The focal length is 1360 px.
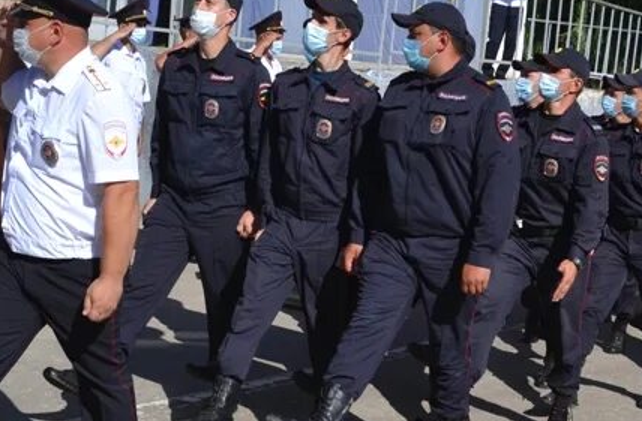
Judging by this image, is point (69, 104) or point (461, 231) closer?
point (69, 104)

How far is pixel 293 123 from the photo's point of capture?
6.25 metres

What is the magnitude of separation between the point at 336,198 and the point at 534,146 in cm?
106

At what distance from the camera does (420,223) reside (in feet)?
18.4

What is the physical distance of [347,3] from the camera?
6.38 m

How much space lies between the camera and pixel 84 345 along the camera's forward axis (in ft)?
15.1

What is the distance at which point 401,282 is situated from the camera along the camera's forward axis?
565 centimetres

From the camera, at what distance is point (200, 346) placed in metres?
7.65

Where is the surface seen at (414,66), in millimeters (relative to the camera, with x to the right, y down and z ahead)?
(388, -596, 5650)

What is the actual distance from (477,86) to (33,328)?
2.09 m

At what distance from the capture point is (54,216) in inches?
177

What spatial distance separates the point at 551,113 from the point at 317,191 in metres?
1.27

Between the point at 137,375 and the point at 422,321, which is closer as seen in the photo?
the point at 137,375

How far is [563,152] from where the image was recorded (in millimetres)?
6525

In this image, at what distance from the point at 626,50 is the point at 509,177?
13.2 metres

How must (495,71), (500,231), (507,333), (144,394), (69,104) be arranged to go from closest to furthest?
(69,104), (500,231), (144,394), (507,333), (495,71)

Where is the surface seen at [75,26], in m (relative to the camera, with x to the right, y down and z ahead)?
(-0.80, -0.60, 4.45)

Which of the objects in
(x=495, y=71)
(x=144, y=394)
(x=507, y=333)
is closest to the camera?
(x=144, y=394)

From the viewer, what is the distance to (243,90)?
643 cm

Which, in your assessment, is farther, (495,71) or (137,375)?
(495,71)

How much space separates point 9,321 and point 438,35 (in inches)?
84.5

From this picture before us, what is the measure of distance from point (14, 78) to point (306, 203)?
1.84m

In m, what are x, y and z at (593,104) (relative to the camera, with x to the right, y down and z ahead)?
(3.24, -1.27, 16.29)
